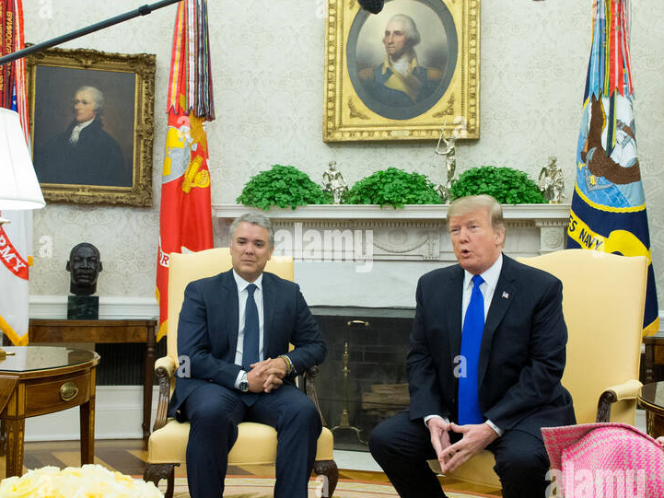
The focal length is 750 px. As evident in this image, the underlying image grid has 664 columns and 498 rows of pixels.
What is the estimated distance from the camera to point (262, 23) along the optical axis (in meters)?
5.89

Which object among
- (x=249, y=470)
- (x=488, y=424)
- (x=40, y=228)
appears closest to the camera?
(x=488, y=424)

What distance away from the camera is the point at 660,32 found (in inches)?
202

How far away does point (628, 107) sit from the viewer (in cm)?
462

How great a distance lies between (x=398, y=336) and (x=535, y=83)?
203cm

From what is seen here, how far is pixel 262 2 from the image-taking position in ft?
19.3

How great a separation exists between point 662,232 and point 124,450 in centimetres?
392

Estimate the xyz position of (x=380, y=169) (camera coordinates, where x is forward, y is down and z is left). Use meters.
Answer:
(5.57, -0.57, -0.36)

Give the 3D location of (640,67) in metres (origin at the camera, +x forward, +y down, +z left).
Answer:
(5.18, -1.21, -2.07)

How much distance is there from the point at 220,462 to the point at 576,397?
161cm

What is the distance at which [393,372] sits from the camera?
5.24 m

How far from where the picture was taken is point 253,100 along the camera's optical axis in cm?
587

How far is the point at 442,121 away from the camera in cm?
550

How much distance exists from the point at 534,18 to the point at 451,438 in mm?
3517

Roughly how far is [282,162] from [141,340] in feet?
5.70

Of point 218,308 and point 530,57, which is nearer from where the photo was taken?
point 218,308

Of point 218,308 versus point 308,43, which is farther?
point 308,43

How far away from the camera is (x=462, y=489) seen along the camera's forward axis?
437 cm

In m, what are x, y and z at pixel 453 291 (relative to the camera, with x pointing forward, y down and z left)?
(3.23, 0.18, -0.52)

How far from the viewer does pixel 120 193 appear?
5.67m

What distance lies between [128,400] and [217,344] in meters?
2.39

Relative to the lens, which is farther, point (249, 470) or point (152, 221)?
point (152, 221)

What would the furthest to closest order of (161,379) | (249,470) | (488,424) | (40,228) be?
(40,228) > (249,470) > (161,379) > (488,424)
